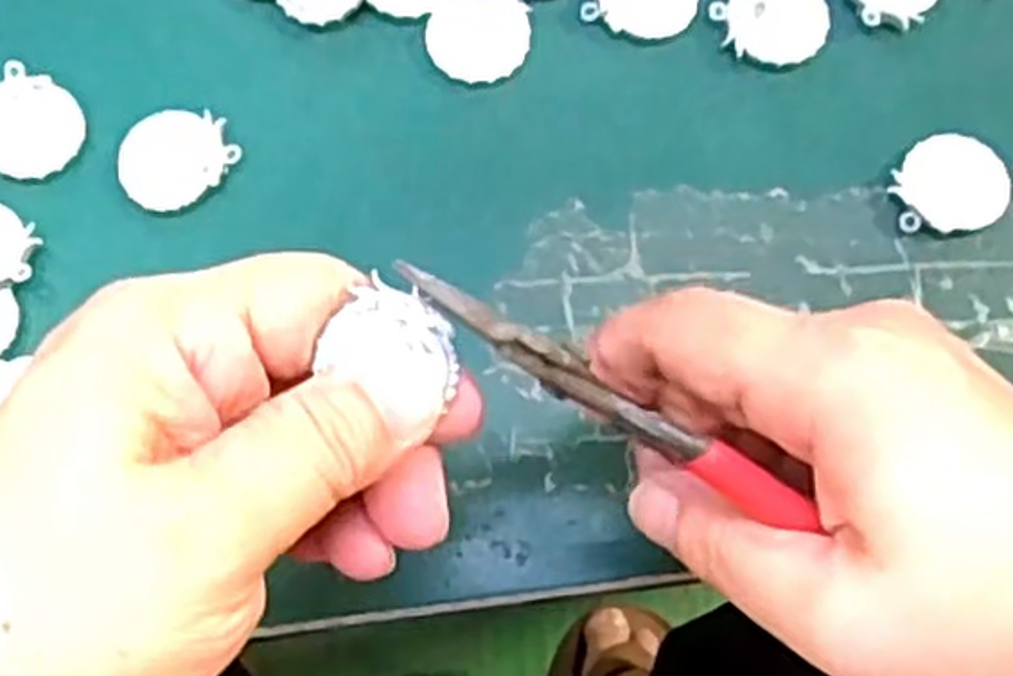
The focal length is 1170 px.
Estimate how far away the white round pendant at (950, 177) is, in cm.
31.1
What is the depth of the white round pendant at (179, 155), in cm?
31.3
